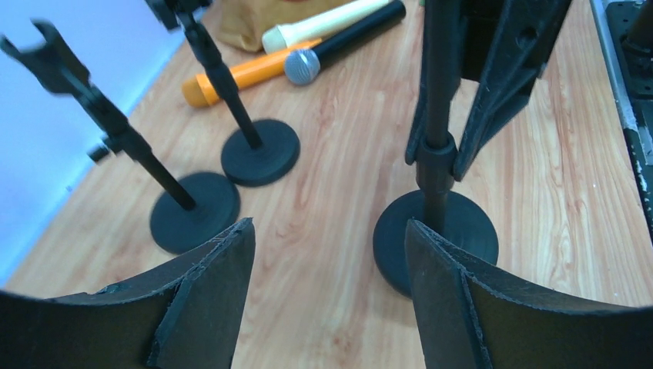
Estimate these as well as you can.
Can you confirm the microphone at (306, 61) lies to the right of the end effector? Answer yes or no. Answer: no
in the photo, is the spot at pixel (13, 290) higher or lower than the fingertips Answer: lower
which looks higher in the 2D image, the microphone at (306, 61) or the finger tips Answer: the microphone at (306, 61)
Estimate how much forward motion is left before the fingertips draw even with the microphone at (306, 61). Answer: roughly 36.7 centimeters
